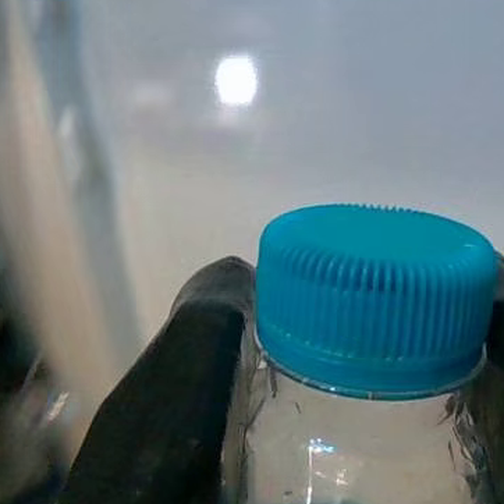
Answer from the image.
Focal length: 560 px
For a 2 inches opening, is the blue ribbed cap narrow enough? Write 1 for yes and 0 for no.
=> 1
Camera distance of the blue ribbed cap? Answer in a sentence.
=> From where the picture was taken, the blue ribbed cap is about 2.5 inches away.
